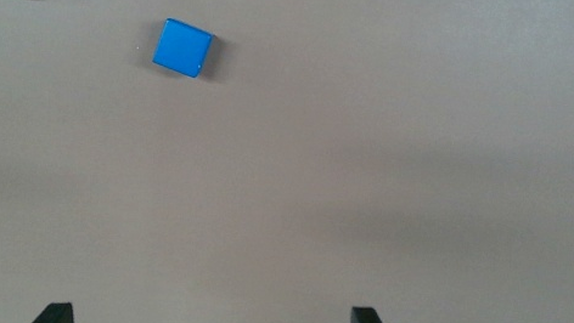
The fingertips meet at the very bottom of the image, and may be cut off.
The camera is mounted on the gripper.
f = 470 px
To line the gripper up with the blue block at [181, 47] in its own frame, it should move 5.8 cm to the left and 12.5 cm up.
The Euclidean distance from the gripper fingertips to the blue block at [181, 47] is 38.4 cm.
